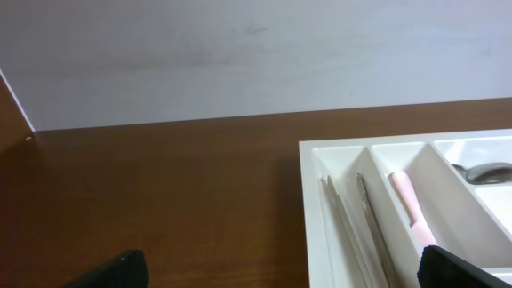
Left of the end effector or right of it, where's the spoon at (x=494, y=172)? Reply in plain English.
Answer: Right!
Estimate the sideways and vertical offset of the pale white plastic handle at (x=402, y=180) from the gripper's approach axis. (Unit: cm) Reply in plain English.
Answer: Shift 15.6 centimeters right and 12.1 centimeters down.
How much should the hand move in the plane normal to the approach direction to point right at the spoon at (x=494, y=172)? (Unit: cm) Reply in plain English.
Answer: It's 27.2 centimeters right and 10.6 centimeters down.
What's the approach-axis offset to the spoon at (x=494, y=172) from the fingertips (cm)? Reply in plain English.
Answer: Estimated 25.7 centimeters.
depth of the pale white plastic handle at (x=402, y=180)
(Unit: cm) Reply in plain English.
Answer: I'd say 38.5 centimeters.
